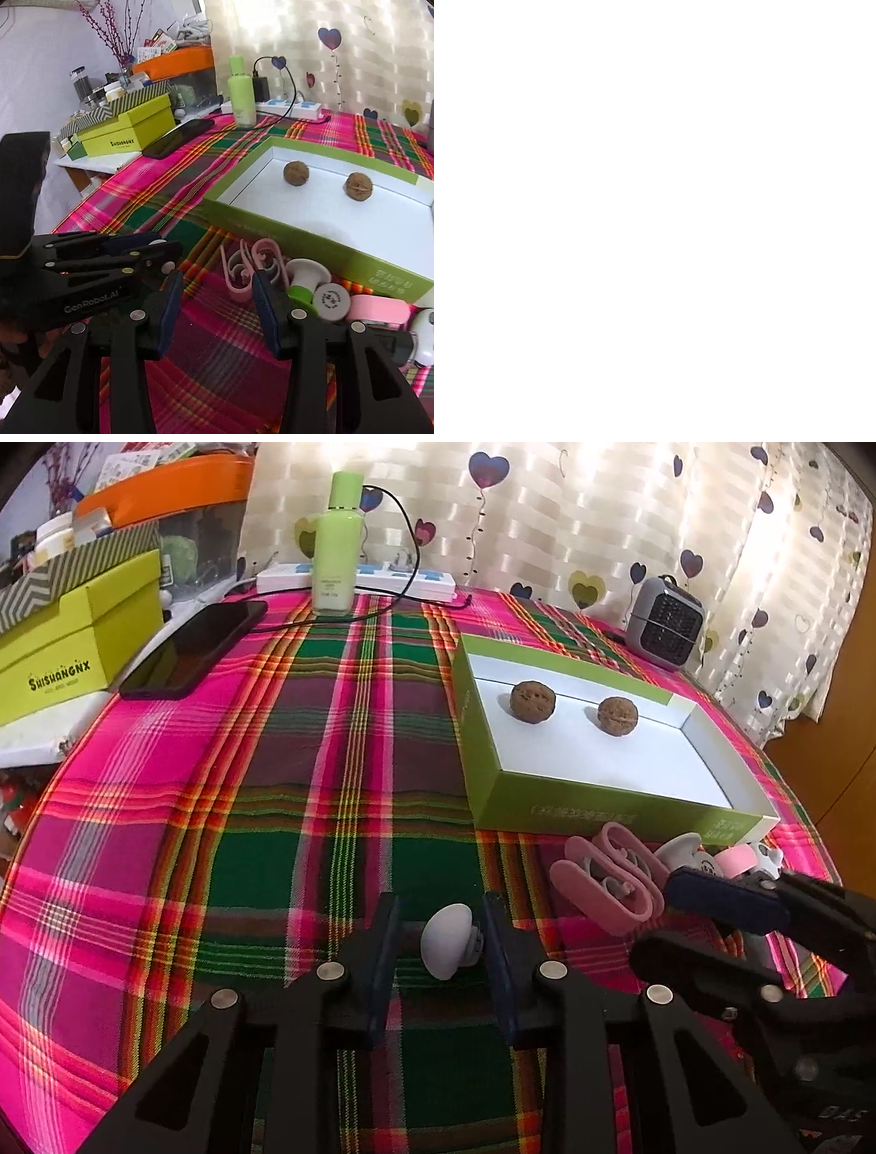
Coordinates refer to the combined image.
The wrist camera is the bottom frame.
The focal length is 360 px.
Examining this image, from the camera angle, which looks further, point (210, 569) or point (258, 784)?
point (210, 569)

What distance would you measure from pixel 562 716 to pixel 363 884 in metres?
0.189

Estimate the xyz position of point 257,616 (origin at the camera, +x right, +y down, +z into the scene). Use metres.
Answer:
(-0.169, -0.173, 0.273)

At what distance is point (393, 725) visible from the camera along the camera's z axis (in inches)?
7.87

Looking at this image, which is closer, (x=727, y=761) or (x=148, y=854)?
(x=148, y=854)

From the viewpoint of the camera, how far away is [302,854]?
0.443 feet

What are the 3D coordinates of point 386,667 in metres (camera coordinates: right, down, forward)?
(-0.037, -0.096, 0.246)

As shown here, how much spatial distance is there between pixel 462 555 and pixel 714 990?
1.992 ft

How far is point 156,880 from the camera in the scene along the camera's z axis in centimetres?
11.1

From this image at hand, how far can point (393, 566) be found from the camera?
393 mm

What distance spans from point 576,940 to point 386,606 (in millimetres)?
364

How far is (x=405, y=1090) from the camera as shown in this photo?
0.273ft

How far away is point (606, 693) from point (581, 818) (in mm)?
165

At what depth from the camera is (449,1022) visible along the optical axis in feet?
0.334

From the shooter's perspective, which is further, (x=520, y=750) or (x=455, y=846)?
(x=520, y=750)

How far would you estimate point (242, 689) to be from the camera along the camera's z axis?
0.205m

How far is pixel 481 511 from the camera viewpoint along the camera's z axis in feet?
1.378
